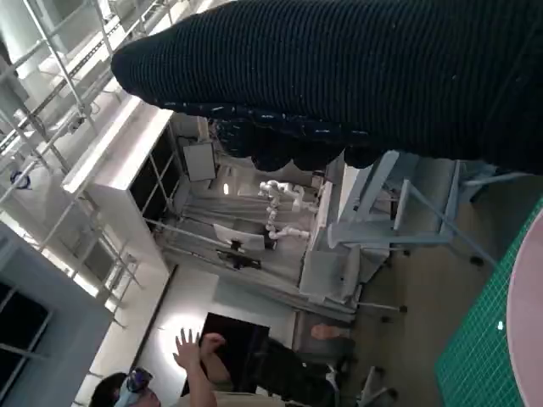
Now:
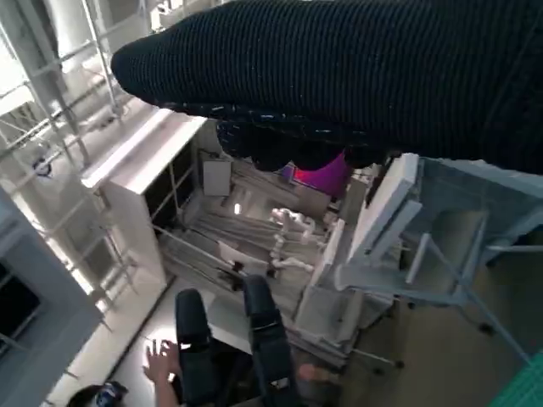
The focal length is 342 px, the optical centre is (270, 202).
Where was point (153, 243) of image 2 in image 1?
[148, 237]
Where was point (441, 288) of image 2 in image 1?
[428, 230]
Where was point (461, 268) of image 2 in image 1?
[443, 207]
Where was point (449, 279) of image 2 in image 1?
[433, 219]
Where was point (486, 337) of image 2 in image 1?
[476, 268]
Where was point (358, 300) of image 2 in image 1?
[356, 256]
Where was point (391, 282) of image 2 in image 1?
[380, 232]
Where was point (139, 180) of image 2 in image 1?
[122, 176]
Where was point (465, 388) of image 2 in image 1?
[463, 318]
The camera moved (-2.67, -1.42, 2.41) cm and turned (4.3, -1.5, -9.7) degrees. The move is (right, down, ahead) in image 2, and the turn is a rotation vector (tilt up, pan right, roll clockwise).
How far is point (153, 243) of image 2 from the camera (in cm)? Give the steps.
Same point in image 1: (148, 237)
Lens distortion: small
With the camera's turn undone = (148, 237) rotated by (-4.3, 1.5, 9.7) degrees = (151, 242)
Disparity in x = 151 − 153 = -2 px, too small to triangulate
Estimated depth ≈ 366.9 cm
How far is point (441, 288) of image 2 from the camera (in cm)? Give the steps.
Same point in image 1: (428, 230)
Lens distortion: small
With the camera's turn undone = (428, 230) rotated by (-4.3, 1.5, 9.7) degrees = (432, 284)
Disparity in x = 432 − 441 = -9 px, too small to triangulate
Estimated depth ≈ 126.4 cm
